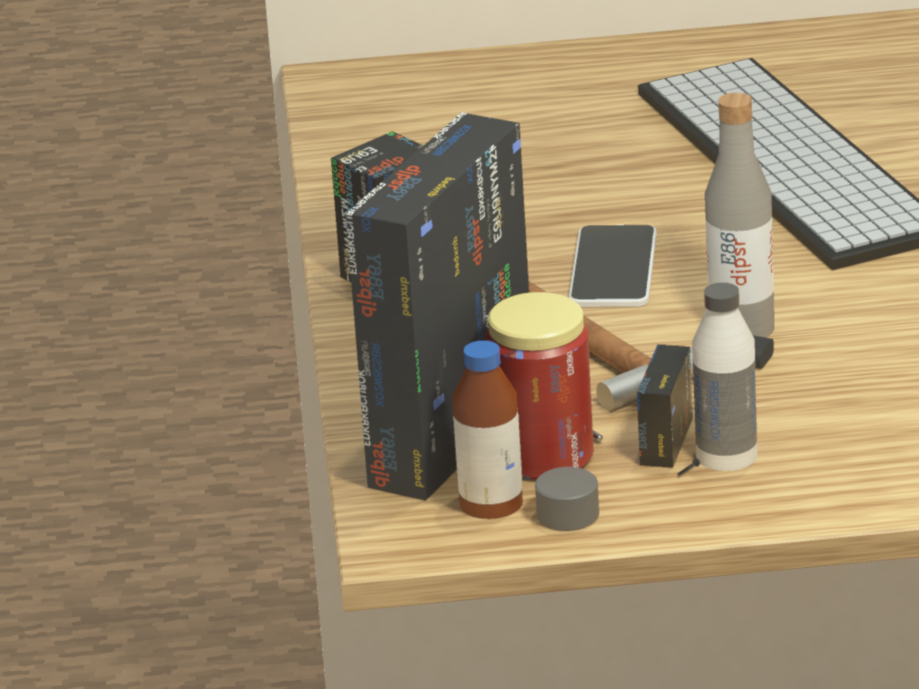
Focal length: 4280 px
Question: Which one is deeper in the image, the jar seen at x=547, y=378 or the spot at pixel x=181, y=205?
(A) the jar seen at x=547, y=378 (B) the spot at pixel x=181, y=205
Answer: B

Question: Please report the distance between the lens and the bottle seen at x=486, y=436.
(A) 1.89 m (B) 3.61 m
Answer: B

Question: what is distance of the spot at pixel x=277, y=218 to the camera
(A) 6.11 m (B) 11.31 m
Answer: A

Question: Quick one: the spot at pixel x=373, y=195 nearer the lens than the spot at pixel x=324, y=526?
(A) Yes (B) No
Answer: A

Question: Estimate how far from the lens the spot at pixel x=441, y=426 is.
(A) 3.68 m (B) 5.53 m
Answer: A

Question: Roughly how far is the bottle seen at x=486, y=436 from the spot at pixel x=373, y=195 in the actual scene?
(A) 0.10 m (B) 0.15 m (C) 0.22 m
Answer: C

